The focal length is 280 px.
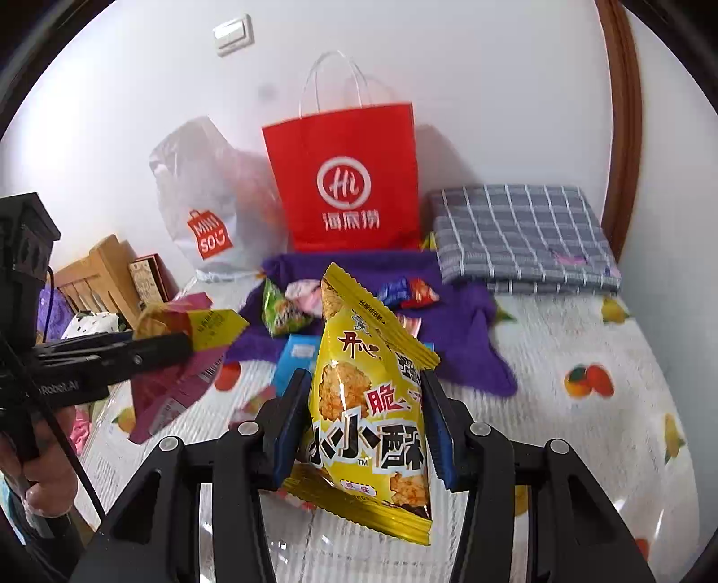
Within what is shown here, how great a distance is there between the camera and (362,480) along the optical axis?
7.5 centimetres

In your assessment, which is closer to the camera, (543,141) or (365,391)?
(365,391)

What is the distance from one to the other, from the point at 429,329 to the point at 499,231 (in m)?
0.220

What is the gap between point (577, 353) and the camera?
27.9 cm

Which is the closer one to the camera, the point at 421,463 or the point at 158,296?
the point at 421,463

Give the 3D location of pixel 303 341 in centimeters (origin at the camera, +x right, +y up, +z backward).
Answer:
(-6.5, -3.8, -28.7)

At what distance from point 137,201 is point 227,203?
51.6cm

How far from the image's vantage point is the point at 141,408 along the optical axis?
0.347 feet

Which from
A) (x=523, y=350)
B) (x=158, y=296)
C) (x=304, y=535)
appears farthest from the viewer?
(x=158, y=296)

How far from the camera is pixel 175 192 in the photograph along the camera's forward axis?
14.45 inches

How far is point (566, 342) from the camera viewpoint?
0.974 feet

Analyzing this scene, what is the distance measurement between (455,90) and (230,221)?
0.468 metres

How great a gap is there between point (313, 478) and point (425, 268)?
15.12 inches

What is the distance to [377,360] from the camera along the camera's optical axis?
0.096m

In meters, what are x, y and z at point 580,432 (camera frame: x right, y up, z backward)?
(0.230, -0.135, -0.204)

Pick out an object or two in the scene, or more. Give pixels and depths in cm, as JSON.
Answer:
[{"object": "yellow crisp packet", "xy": [368, 404], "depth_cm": 8.7}]

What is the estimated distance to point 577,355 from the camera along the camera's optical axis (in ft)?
0.909

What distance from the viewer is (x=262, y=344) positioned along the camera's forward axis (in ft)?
1.069
